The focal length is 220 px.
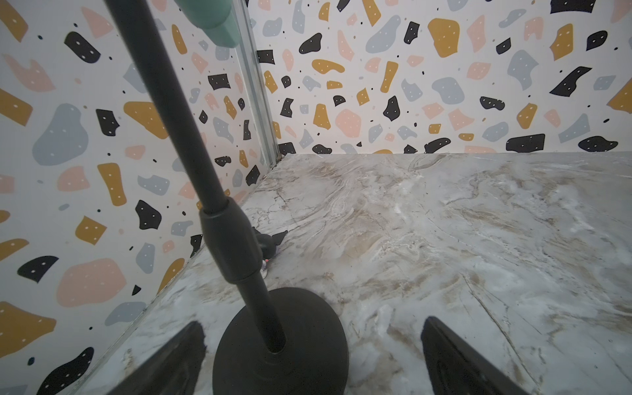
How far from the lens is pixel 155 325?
237 mm

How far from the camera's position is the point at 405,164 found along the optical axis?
0.426m

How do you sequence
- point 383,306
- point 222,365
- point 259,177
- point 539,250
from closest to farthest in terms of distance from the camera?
1. point 222,365
2. point 383,306
3. point 539,250
4. point 259,177

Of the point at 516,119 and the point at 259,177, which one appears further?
the point at 259,177

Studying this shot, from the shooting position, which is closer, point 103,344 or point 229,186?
point 103,344

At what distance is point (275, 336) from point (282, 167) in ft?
1.238

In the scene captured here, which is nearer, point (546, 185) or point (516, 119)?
point (546, 185)

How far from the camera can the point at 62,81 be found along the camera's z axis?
8.98 inches

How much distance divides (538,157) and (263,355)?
51.0 cm

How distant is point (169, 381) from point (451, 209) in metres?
0.342

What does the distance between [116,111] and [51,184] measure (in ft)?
0.346

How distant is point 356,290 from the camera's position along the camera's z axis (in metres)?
0.234

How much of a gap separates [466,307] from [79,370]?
419 mm

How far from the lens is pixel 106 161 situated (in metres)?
0.267

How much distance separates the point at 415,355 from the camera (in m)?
0.180

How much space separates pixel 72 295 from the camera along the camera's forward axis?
24.0 centimetres

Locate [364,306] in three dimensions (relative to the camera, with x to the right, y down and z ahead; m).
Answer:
(0.053, 0.090, 0.219)

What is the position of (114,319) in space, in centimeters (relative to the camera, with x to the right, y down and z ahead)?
(-25.2, 13.2, 27.9)

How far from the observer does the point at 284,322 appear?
0.652 ft

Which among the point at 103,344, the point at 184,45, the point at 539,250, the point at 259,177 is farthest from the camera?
the point at 259,177

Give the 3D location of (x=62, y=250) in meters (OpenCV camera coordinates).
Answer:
(-0.264, 0.041, 0.233)

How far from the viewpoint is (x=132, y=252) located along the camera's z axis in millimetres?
299

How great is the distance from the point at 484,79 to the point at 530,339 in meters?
0.392
